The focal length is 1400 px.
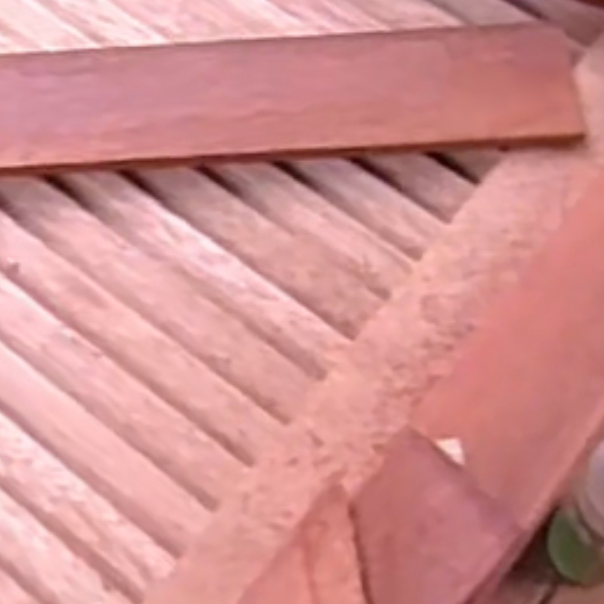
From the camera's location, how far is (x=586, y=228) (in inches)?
25.93

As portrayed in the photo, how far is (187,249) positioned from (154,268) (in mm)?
18

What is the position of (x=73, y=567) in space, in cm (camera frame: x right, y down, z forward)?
(-9.9, 11.4, 61.9)

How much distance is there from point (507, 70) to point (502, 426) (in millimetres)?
179

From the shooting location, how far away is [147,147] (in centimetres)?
65.8

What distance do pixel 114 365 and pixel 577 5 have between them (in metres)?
0.29

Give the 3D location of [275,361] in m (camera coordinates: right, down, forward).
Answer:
(-0.013, 0.027, 0.653)

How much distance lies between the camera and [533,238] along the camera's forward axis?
665 mm

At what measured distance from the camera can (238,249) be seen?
67.5 centimetres

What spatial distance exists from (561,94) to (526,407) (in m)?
0.16

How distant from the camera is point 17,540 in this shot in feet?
2.05

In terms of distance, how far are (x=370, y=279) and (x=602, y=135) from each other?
13.2cm

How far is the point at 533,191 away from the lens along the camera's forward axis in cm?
67.4

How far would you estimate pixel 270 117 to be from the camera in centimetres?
66.9

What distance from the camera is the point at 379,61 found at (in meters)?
0.69

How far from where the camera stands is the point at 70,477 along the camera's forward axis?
635 millimetres

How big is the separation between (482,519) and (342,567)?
60mm

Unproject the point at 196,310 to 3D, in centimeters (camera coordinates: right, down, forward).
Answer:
(-5.0, 0.4, 66.5)
